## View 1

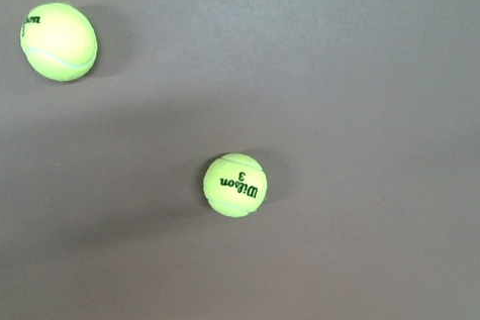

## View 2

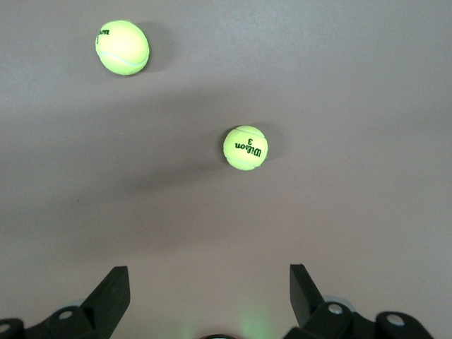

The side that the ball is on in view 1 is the left.
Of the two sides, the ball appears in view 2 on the left.
